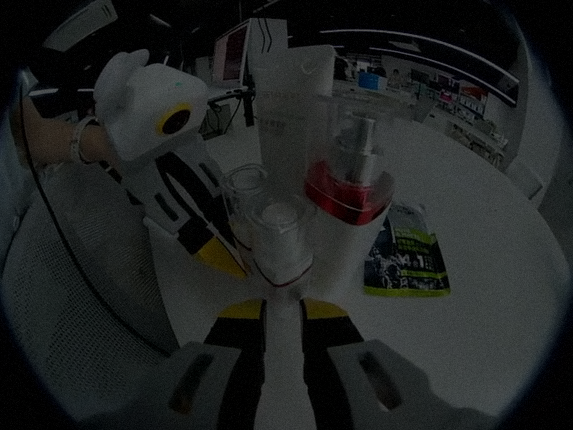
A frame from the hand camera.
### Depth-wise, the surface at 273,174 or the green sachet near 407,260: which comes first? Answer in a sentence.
Of the two, the surface at 273,174 and the green sachet near 407,260, the one nearest the camera is the surface at 273,174.

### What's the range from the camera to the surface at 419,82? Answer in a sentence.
The estimated depth of the surface at 419,82 from the camera is 2.976 m.

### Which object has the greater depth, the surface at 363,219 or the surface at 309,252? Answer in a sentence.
Comparing the surface at 363,219 with the surface at 309,252, the object at greater depth is the surface at 309,252.

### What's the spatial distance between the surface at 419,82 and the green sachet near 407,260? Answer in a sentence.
Going straight from the surface at 419,82 to the green sachet near 407,260 covers 5.523 m.

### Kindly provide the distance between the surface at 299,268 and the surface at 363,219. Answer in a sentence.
The distance separating the surface at 299,268 and the surface at 363,219 is roughly 0.043 m.

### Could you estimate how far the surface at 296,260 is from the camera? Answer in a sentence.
The estimated depth of the surface at 296,260 from the camera is 0.091 m.

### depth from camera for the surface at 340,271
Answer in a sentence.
From the lens, the surface at 340,271 is about 0.103 m away.

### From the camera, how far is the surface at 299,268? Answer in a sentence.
The estimated depth of the surface at 299,268 from the camera is 0.096 m.

